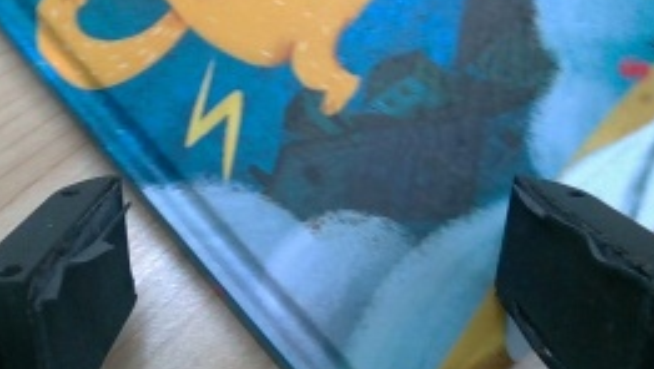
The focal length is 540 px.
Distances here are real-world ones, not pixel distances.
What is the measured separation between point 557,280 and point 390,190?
0.149 feet

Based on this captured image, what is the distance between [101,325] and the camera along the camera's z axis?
77 millimetres

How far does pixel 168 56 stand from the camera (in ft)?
0.446

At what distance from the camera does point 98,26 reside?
138 mm

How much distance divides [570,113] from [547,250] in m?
0.059

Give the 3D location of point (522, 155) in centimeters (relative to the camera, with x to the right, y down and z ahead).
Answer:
(4.5, -0.6, 12.9)

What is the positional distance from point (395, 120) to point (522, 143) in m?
0.030

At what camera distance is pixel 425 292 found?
11.3 cm

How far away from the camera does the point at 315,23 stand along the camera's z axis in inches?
5.60

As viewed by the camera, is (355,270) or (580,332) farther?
(355,270)

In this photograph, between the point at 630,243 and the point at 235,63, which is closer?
the point at 630,243

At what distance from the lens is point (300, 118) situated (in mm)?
131

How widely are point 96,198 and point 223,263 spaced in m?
0.042

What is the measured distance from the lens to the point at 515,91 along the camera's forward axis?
13.8cm

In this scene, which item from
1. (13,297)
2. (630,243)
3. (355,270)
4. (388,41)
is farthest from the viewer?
(388,41)

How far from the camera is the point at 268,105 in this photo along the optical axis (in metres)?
0.132

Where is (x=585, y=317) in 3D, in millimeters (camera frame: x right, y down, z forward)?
(38, 20, 82)

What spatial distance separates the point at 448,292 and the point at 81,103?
0.097 metres

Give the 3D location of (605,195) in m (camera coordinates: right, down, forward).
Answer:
(0.060, 0.003, 0.123)

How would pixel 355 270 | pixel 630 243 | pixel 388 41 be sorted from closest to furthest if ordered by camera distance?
1. pixel 630 243
2. pixel 355 270
3. pixel 388 41

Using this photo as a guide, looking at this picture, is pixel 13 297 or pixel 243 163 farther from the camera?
pixel 243 163

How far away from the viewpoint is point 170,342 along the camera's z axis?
10.7 centimetres

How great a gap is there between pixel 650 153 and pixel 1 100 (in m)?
0.157
